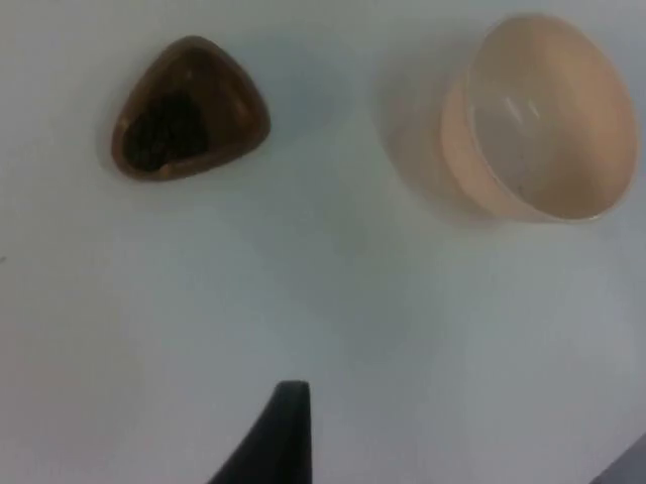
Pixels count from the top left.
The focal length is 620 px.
(1) Need depth of the beans from the camera. Measure in centimeters.
Solution: 36.0 cm
(2) Please work out how wide the beans is. Measure in centimeters.
Solution: 4.9 cm
(3) Tell me the distance from the viewpoint to the bowl. Measure in centimeters.
Solution: 48.1 cm
